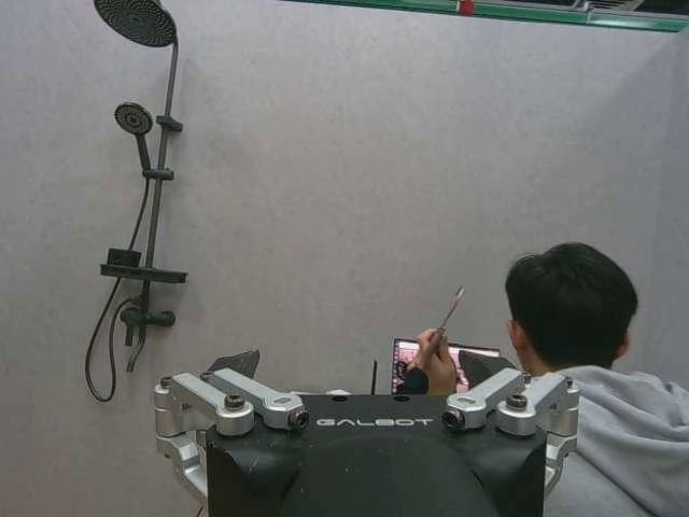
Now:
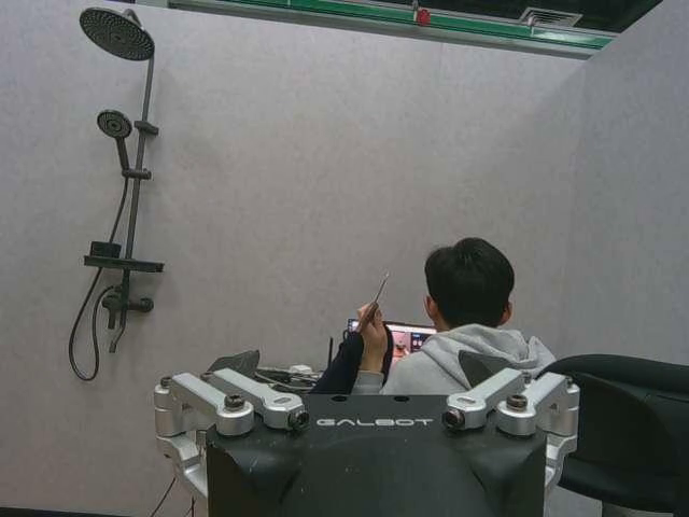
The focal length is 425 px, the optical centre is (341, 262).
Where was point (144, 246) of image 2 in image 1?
[166, 253]
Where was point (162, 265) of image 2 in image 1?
[184, 275]
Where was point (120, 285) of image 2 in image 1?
[139, 297]
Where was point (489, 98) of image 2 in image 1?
[556, 82]
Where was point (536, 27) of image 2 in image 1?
[593, 13]
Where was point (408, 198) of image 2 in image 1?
[462, 199]
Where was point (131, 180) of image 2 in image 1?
[153, 181]
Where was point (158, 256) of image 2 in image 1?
[181, 265]
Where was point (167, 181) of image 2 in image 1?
[191, 182]
